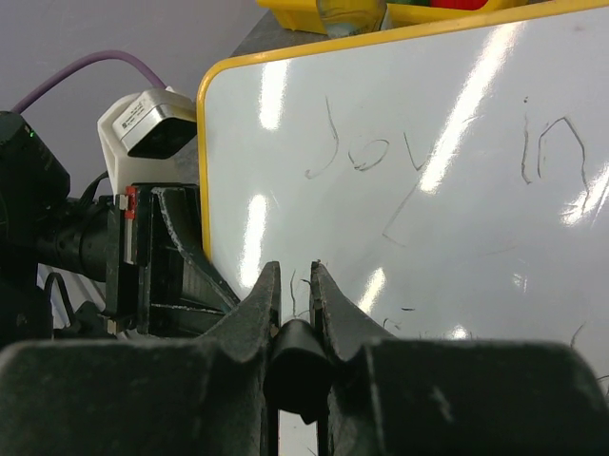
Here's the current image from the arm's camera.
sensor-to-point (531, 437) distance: 3 centimetres
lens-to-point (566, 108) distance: 16 centimetres
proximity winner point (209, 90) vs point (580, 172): Point (580, 172)
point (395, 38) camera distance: 18 centimetres
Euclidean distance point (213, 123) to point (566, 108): 19 centimetres
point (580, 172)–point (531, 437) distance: 17 centimetres
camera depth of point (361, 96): 19 centimetres
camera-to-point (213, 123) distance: 23 centimetres
